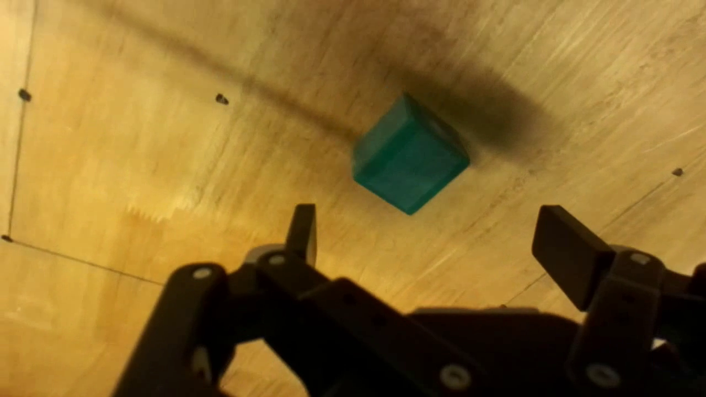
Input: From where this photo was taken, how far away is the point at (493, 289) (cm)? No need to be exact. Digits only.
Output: 26
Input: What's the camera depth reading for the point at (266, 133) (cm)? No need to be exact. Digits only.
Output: 20
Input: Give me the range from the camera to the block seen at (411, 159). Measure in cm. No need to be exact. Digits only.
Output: 17
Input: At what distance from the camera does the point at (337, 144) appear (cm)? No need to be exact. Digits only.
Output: 20
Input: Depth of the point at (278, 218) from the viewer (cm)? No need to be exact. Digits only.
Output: 23
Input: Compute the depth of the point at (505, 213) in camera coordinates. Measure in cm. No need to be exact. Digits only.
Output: 22
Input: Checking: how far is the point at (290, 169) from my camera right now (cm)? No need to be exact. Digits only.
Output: 21
